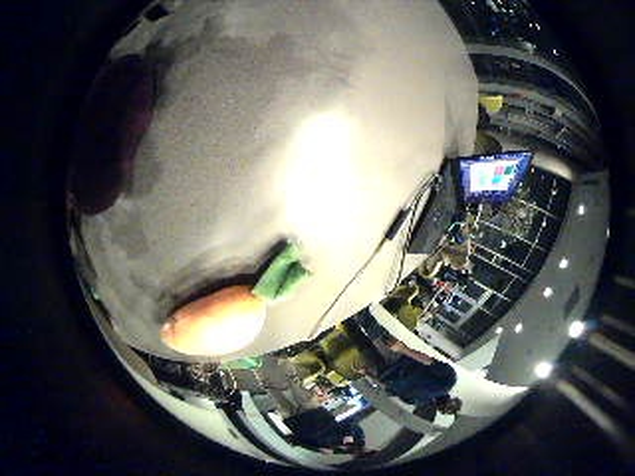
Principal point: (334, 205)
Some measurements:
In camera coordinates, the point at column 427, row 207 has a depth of 0.32 meters.
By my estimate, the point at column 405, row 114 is 0.18 meters from the camera.
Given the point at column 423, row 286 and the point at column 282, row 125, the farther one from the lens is the point at column 423, row 286.
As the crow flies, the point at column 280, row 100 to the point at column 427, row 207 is 0.35 meters.
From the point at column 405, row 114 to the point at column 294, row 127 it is 0.16 meters.
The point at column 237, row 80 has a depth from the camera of 0.07 meters.
